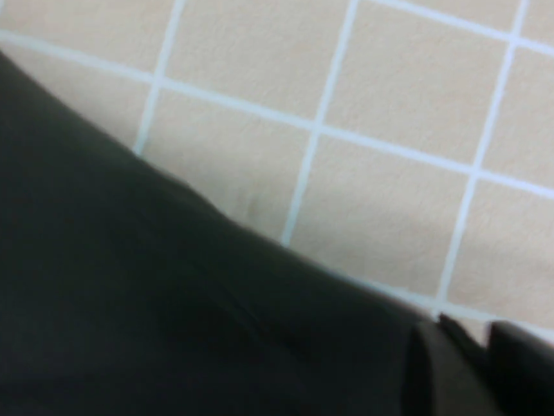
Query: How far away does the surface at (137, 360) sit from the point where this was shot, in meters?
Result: Roughly 0.152 meters
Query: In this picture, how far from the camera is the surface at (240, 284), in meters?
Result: Roughly 0.156 meters
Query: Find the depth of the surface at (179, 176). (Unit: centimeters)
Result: Roughly 15.8 centimeters
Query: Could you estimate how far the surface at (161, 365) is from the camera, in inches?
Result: Roughly 6.0 inches
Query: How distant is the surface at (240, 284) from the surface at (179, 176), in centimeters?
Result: Roughly 3.4 centimeters
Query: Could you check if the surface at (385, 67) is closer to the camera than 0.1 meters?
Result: No
